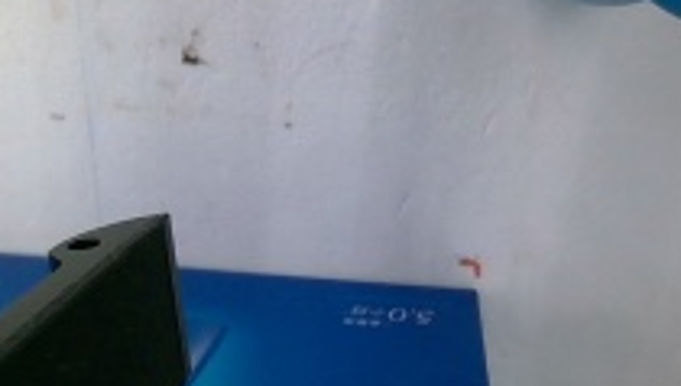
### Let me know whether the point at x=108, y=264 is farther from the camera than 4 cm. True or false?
True

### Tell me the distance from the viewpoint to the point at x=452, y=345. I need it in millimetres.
246

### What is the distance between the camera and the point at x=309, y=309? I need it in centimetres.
27.0

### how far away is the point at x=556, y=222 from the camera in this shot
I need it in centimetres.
27.8

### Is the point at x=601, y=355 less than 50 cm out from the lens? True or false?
True

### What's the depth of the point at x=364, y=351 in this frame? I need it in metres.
0.241

